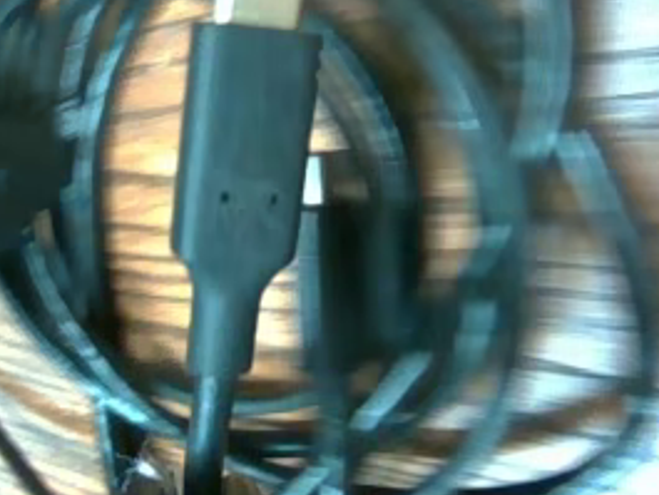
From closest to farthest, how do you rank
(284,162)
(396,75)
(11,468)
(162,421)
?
(284,162) < (396,75) < (162,421) < (11,468)

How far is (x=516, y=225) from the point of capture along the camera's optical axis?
0.11m

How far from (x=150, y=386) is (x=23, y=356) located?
0.05 metres

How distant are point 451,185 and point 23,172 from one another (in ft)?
0.24

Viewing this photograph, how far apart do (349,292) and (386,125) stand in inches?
1.00

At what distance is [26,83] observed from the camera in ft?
0.46

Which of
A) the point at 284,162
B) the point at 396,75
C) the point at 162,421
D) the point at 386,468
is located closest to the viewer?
the point at 284,162

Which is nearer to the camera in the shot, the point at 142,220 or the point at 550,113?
the point at 550,113

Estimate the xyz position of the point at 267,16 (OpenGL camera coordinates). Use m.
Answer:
(-0.007, 0.025, -0.086)

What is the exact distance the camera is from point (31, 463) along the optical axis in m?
0.20

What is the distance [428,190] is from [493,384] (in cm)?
2.9

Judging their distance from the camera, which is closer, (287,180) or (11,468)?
(287,180)

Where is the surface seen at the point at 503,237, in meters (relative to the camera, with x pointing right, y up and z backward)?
(0.022, 0.001, -0.108)

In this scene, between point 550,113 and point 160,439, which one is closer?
point 550,113

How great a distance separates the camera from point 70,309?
0.15 meters

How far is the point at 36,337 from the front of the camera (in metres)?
0.16

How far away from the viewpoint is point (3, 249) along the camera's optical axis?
5.89 inches

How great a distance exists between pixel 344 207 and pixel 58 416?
0.11 meters

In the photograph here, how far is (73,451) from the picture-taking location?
0.19 meters

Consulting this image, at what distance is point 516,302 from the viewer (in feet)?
0.37

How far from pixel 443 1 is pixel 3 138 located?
3.03 inches

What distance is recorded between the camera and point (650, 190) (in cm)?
10.4

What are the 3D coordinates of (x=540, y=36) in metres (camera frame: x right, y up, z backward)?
(0.026, 0.026, -0.103)
